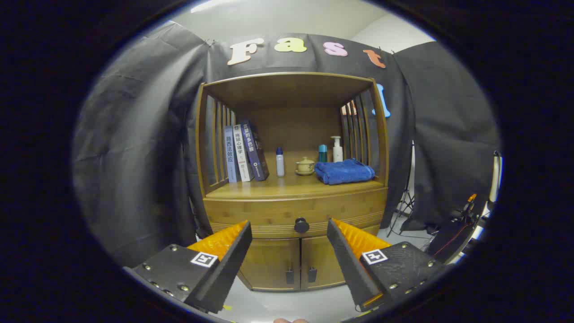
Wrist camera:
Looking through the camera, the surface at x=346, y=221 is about 38.0 centimeters away.
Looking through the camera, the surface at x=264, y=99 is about 51.2 centimeters away.
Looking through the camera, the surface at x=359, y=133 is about 52.8 centimeters away.
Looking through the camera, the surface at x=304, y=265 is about 39.7 centimeters away.
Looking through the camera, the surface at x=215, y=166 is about 46.7 centimeters away.
